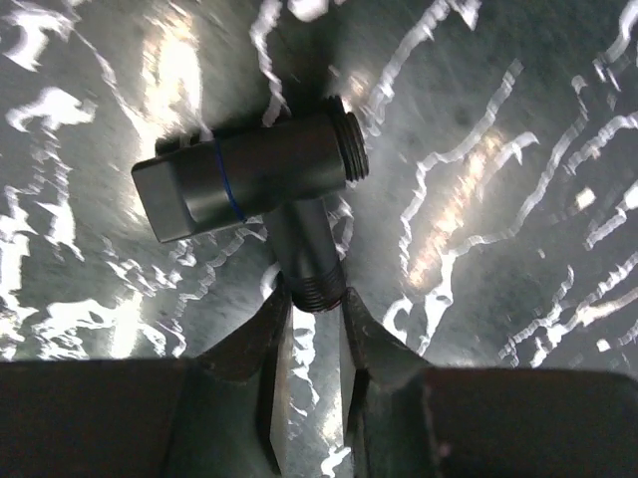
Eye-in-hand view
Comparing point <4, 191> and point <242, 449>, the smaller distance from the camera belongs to point <242, 449>.
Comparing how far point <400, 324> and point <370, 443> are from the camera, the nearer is point <370, 443>.
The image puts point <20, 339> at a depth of 15 cm.
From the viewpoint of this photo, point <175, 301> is 15 cm away.
